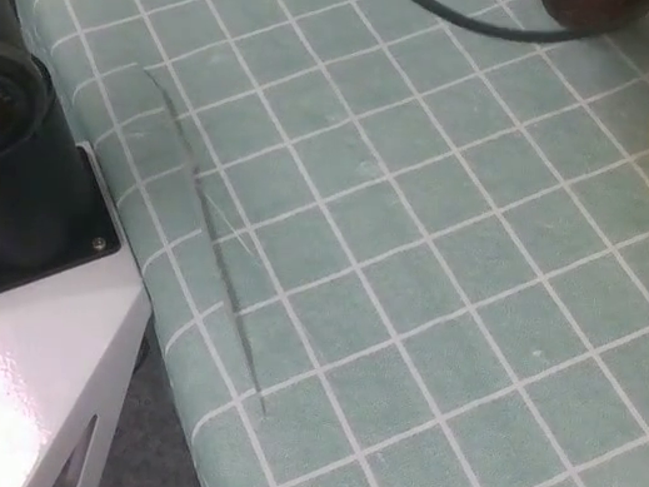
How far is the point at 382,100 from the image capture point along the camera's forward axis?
0.640m

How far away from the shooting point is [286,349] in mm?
540

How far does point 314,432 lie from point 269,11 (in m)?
0.295

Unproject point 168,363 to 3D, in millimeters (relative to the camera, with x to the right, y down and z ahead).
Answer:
(-76, 58, 557)

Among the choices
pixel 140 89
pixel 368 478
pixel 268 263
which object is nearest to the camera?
pixel 368 478

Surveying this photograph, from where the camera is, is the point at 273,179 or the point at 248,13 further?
the point at 248,13

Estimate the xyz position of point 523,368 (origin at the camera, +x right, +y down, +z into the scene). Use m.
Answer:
(0.092, 0.058, 0.521)

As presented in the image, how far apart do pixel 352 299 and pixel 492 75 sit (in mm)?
174

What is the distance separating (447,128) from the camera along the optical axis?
62.2 centimetres

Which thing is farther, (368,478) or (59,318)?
(59,318)

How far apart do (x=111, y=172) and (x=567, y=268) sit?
0.249 meters

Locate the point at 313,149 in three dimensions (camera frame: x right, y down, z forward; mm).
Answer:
(-6, -52, 621)

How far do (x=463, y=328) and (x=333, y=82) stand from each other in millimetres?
187

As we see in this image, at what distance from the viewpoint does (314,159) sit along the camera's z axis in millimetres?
616

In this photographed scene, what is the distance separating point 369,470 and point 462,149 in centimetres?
19.6

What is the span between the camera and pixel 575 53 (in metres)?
0.649

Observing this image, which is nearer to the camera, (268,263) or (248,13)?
(268,263)

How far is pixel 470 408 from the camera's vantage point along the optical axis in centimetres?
51.1

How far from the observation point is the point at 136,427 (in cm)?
139.6

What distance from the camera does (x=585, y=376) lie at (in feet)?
1.690

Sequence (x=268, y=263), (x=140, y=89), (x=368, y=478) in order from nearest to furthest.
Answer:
(x=368, y=478)
(x=268, y=263)
(x=140, y=89)

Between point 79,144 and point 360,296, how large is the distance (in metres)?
0.187

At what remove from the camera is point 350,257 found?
57.2cm
